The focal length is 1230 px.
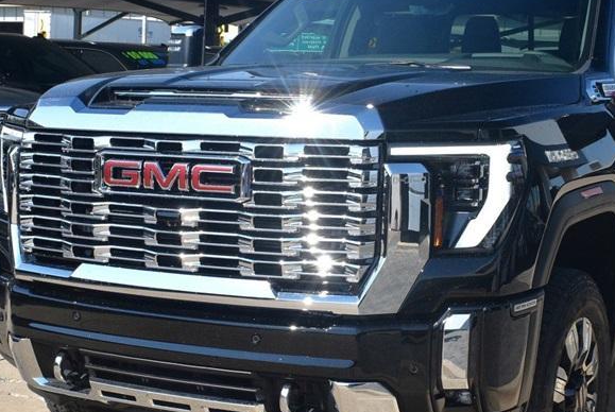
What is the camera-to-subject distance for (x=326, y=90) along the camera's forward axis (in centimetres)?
390

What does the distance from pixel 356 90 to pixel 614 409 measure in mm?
2539

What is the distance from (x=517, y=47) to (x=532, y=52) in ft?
0.22

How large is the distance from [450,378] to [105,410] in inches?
71.1

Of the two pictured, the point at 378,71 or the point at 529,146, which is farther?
the point at 378,71

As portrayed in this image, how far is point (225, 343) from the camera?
149 inches

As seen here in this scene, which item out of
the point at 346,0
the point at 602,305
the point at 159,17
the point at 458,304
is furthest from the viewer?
the point at 159,17

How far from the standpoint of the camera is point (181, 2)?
2359 cm

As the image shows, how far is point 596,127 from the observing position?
14.7ft

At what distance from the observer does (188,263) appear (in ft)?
12.8

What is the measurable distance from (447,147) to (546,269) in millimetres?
528

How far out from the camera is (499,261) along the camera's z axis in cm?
364

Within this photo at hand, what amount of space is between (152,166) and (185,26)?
2244 mm

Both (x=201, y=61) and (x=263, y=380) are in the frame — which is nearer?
(x=263, y=380)

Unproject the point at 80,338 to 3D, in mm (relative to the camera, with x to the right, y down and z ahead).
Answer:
(-741, 432, 4065)

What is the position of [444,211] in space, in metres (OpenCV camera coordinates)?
(0.41, 0.02, 3.64)

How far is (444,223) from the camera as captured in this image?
12.0ft

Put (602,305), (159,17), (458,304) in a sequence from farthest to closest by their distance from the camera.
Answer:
(159,17)
(602,305)
(458,304)

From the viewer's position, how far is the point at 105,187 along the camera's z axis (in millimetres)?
4059

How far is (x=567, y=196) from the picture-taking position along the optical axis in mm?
4020

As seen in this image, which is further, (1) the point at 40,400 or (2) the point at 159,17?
(2) the point at 159,17

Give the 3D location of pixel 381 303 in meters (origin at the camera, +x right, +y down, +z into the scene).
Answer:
(0.22, 0.29, 3.62)

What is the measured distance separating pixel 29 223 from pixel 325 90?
1.16 metres
